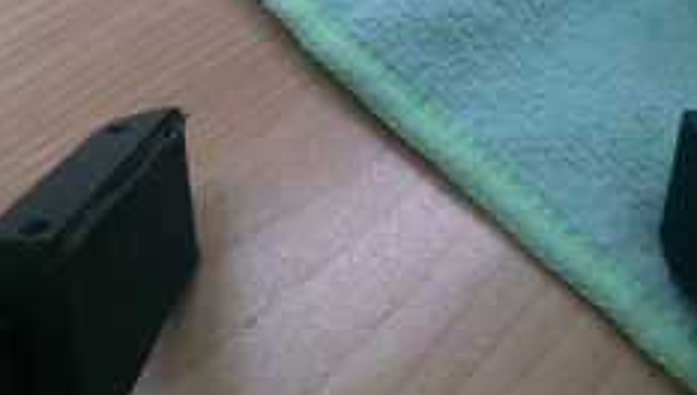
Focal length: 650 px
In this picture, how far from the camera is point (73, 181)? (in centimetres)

7.2 cm

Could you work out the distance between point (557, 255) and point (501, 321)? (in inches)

0.6 in

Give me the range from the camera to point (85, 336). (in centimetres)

6.6 cm

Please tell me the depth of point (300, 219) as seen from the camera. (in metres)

0.107 m

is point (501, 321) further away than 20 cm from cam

no

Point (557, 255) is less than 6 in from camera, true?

yes

